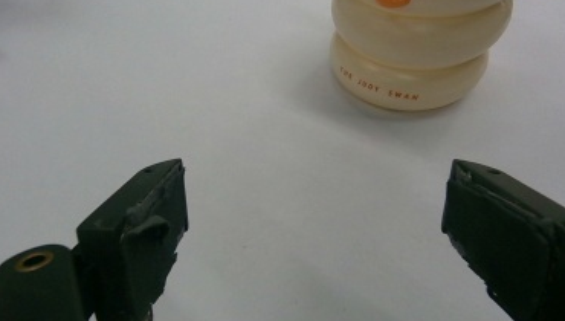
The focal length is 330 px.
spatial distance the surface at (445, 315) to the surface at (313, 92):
16 cm
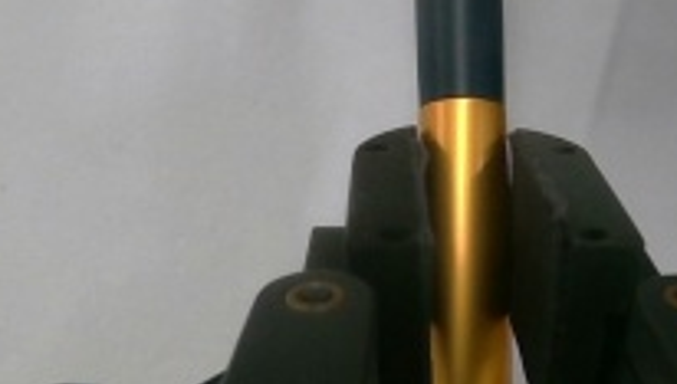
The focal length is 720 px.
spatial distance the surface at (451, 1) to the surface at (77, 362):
12 cm
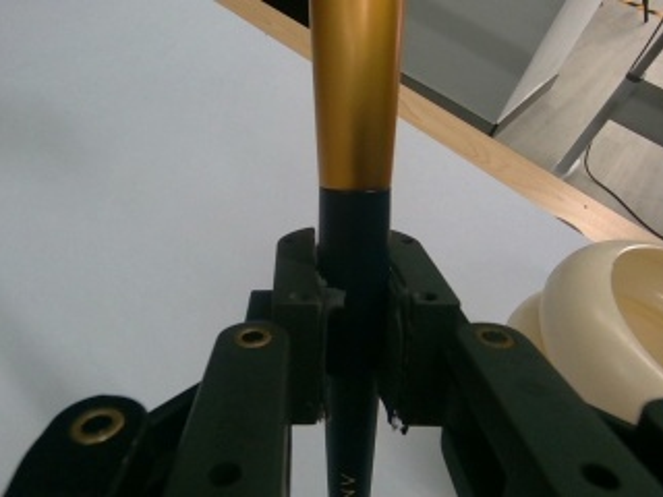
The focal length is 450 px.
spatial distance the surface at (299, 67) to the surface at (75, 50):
20 cm
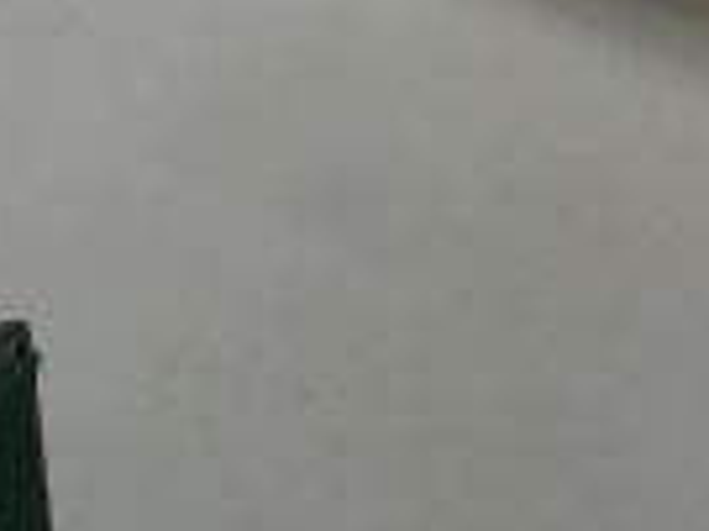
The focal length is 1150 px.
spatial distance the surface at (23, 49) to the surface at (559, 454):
13 cm
